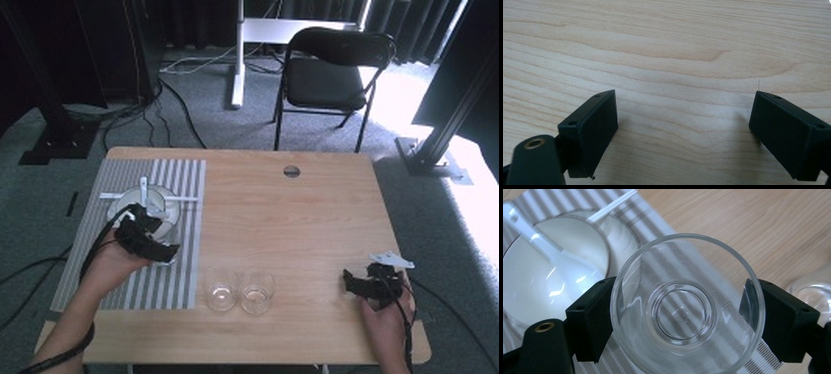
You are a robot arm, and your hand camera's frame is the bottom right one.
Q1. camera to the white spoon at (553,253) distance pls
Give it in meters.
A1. 0.227 meters

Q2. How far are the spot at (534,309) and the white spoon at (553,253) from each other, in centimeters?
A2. 7.6 centimeters

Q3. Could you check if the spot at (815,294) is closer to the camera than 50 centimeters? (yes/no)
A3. Yes

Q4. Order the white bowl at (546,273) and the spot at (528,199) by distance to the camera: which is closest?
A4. The white bowl at (546,273)

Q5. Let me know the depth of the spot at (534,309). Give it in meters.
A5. 0.211 meters

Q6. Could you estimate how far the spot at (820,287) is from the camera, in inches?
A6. 7.6 inches

